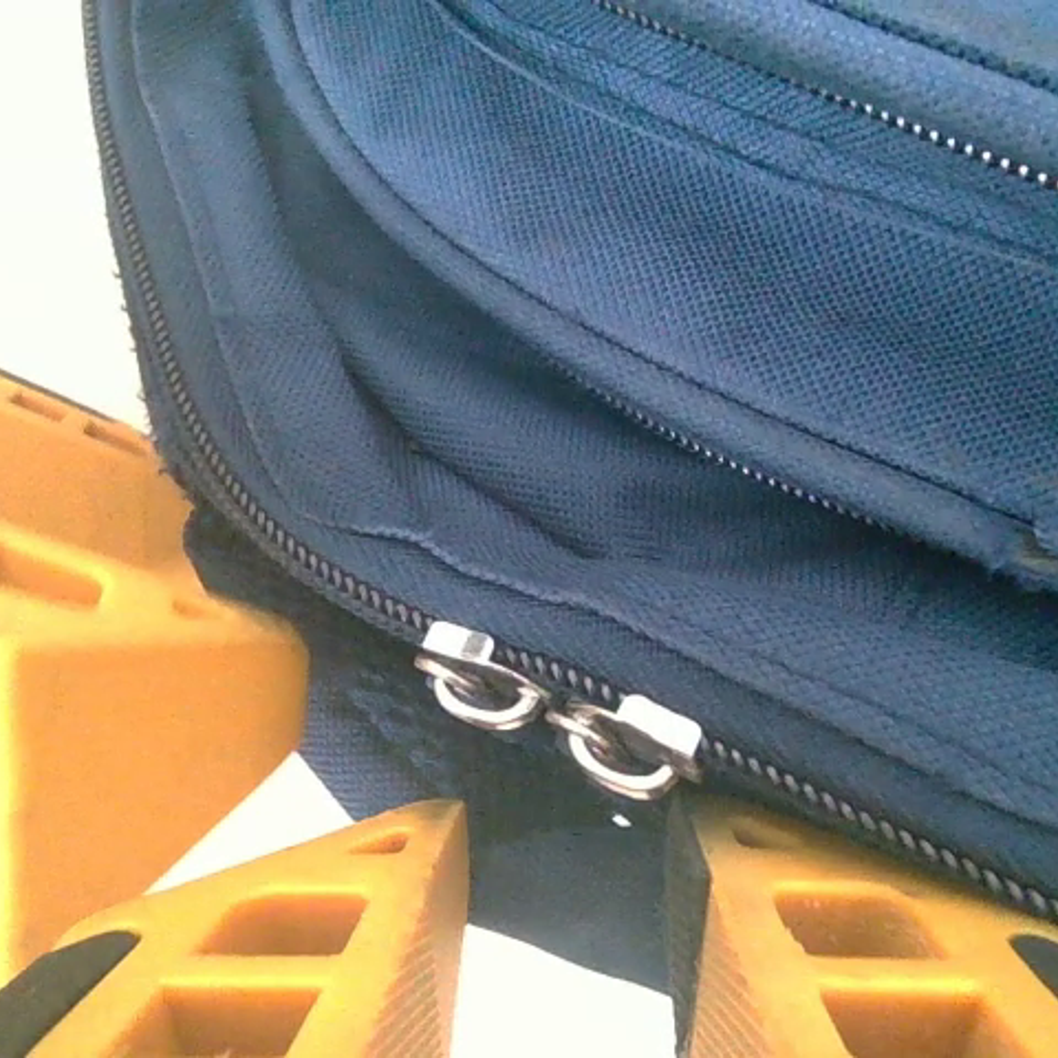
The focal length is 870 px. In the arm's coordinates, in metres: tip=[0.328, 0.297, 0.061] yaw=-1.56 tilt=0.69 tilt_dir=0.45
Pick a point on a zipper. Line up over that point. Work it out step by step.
Zipper: at (640, 748)
Going straight down, the gripper lands at: (583, 831)
Gap right in the picture ~ 0.011 m
Gap up in the picture ~ 0.011 m
Picture right, in the arm's axes = (cos(yaw), sin(yaw)) = (cos(-1.56), sin(-1.56)) = (0.011, -1.000)
Picture up, in the arm's axes = (-sin(yaw), cos(yaw)) = (1.000, 0.011)
Move = gap right * picture right + gap up * picture up = 0.011 * (0.011, -1.000) + 0.011 * (1.000, 0.011) = (0.011, -0.011) m
Target = tip + move = (0.328, 0.297) + (0.011, -0.011) = (0.339, 0.286) m
Length of the move = sqrt(0.011**2 + (-0.011)**2) = 0.016 m
Already lined up (within 0.02 m)? 0.016 < 0.02, so yes
